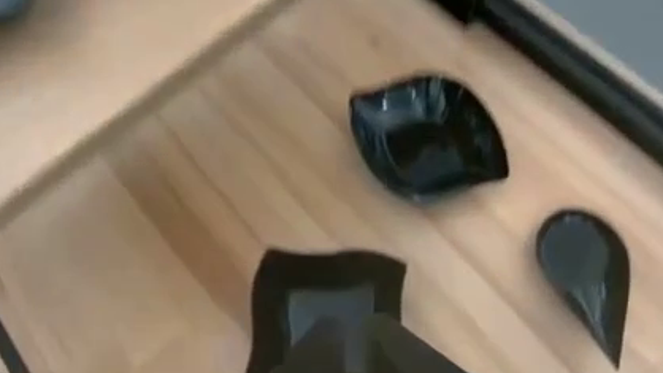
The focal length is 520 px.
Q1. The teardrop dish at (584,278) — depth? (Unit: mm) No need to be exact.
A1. 297 mm

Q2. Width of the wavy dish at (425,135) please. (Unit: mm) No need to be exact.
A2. 83 mm

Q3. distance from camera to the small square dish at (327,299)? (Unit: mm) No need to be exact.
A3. 317 mm

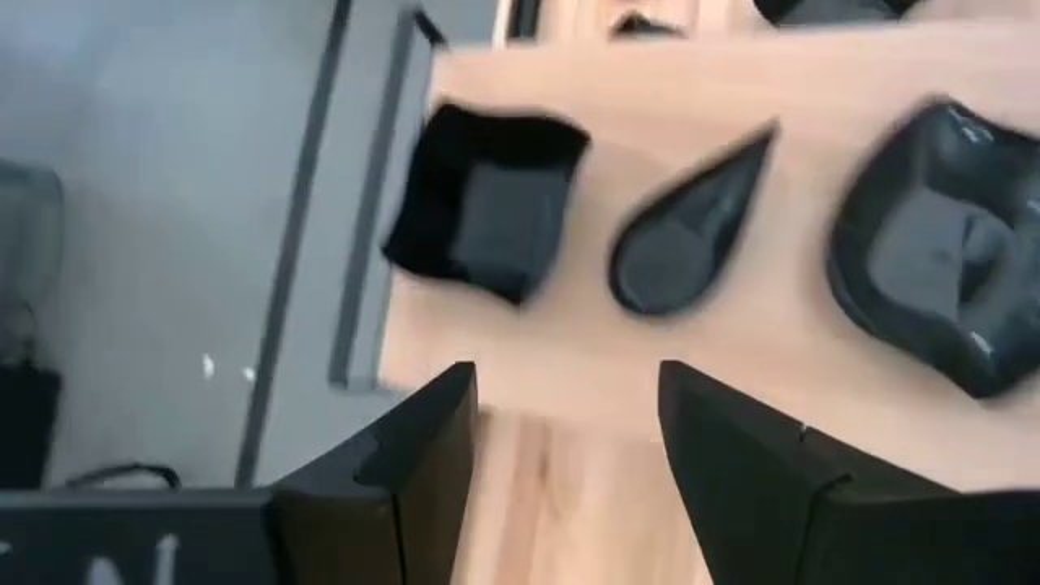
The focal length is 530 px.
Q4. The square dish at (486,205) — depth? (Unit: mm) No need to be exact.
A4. 262 mm

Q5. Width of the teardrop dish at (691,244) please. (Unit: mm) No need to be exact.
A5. 37 mm

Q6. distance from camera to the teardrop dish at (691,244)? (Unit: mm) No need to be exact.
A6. 232 mm

